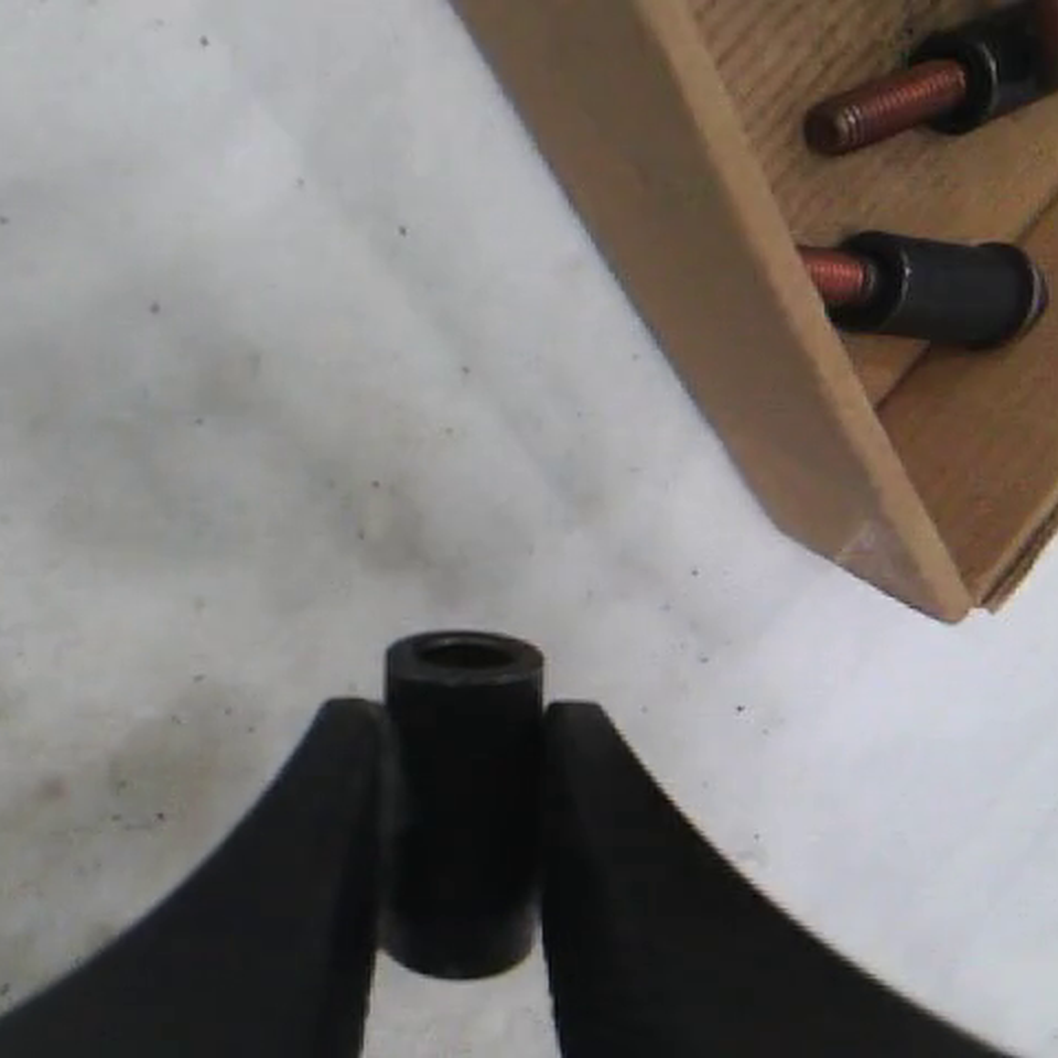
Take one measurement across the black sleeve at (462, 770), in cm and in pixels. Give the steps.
Physical span ~ 3.6 cm
Edge pixels: (461, 979), (464, 631)
Span in pixels = sqrt((464 - 461)**2 + (979 - 631)**2) = 348 px
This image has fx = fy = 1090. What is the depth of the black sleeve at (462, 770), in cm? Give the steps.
Distance = focal length * physical span / span in pixels = 1090 * 3.6 / 348 = 11.3 cm
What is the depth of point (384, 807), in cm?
11.0
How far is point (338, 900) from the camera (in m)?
0.087
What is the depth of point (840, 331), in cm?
20.6
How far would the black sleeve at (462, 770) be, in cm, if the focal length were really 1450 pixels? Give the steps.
Distance = focal length * physical span / span in pixels = 1450 * 3.6 / 348 = 15.0 cm
